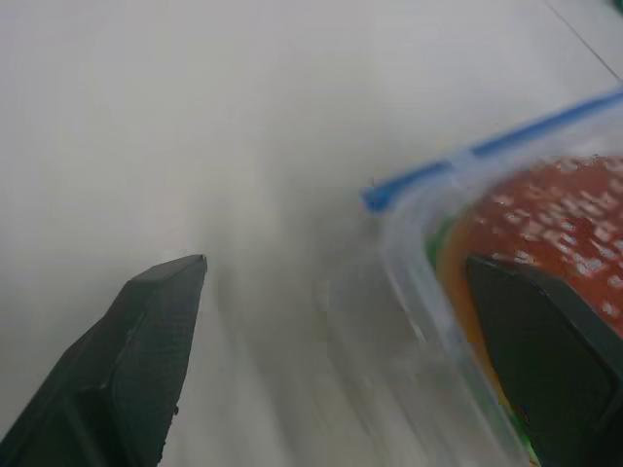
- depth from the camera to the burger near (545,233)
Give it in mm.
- about 110 mm
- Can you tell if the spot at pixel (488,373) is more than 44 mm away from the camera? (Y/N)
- Y
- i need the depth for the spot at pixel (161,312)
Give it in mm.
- about 72 mm
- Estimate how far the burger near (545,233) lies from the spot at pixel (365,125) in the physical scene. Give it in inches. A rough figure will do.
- about 3 in
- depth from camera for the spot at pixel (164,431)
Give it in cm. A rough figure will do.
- about 7 cm
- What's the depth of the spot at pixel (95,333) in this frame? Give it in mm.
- about 62 mm
